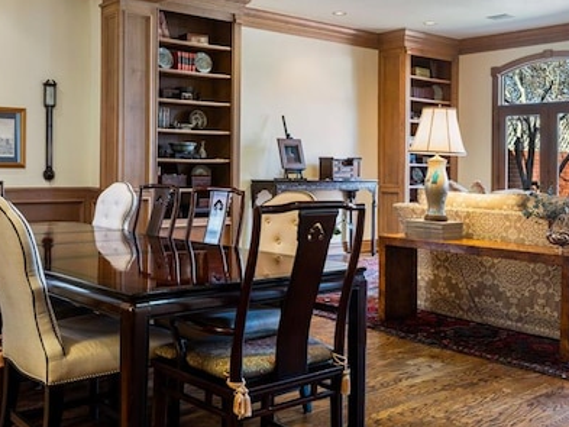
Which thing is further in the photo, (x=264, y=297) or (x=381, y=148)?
(x=381, y=148)

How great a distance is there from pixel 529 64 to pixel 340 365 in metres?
7.02

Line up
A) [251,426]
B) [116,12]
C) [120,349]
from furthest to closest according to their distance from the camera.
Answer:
1. [116,12]
2. [251,426]
3. [120,349]

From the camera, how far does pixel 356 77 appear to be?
8.44 m

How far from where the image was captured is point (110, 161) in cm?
588

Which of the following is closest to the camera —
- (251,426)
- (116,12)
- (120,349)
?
(120,349)

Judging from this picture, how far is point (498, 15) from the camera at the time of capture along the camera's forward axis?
747cm

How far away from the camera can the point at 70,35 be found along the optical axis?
5.96 meters

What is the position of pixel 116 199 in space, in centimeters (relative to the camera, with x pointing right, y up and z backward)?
(-111, 10, -442)

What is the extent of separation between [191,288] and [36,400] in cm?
146

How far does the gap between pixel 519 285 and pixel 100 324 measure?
3.07 meters

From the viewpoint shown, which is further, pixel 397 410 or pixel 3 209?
pixel 397 410

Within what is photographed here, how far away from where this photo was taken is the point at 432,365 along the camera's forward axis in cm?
389

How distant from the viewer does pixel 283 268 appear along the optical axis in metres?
2.58

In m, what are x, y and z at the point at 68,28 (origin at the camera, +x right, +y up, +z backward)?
(-1.96, 1.68, -5.94)

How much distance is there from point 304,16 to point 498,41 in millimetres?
2709

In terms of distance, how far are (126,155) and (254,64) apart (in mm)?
2200

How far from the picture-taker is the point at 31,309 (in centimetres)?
223

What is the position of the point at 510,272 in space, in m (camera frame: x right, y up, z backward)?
(1.54, -0.40, -4.68)

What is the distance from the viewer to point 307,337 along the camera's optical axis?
2.31 meters

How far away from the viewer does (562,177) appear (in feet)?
27.2

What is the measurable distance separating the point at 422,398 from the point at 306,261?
149 centimetres

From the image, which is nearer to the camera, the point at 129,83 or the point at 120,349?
the point at 120,349
